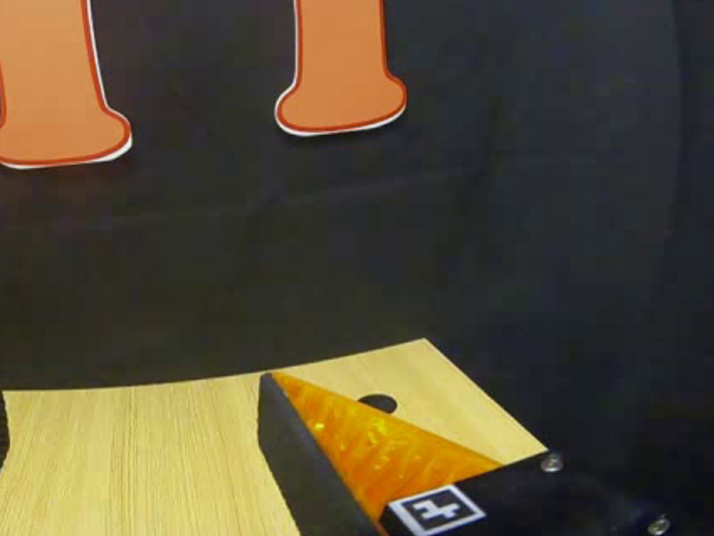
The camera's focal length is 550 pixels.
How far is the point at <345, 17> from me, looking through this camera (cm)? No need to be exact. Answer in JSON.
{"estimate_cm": 54}
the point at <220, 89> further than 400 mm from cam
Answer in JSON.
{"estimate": true}
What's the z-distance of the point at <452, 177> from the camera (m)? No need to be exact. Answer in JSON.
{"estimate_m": 0.71}
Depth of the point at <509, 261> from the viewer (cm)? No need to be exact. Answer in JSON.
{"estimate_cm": 82}
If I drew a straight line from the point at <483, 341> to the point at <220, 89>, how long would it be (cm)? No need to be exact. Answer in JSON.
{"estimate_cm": 61}
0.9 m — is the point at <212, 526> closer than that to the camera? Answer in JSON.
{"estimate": true}
